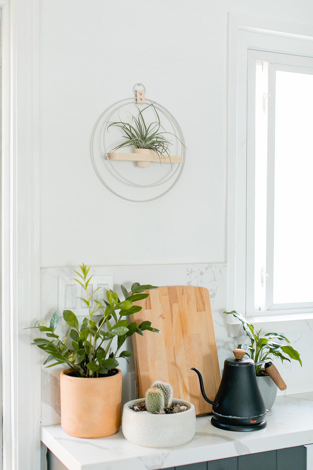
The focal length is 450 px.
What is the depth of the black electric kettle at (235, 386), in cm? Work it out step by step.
Opposite edges: (236, 349), (237, 431)
Physical size ≈ 24.3 cm
Size in pixels = √((237 − 236)² + (431 − 349)²) = 82 px
Distance = focal length × physical size ÷ size in pixels = 450 × 24.3 ÷ 82 = 133.4 cm
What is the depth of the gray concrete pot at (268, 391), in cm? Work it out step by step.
Opposite edges: (261, 368), (273, 404)
Physical size ≈ 12.5 cm
Size in pixels = √((273 − 261)² + (404 − 368)²) = 38 px
Distance = focal length × physical size ÷ size in pixels = 450 × 12.5 ÷ 38 = 148.0 cm
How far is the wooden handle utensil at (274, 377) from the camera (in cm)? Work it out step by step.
Opposite edges: (266, 362), (284, 390)
Physical size ≈ 10.7 cm
Size in pixels = √((284 − 266)² + (390 − 362)²) = 33 px
Distance = focal length × physical size ÷ size in pixels = 450 × 10.7 ÷ 33 = 145.9 cm
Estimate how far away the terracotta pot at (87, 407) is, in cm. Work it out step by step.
Opposite edges: (70, 368), (70, 435)
Physical size ≈ 18.7 cm
Size in pixels = 435 − 368 = 67 px
Distance = focal length × physical size ÷ size in pixels = 450 × 18.7 ÷ 67 = 125.6 cm
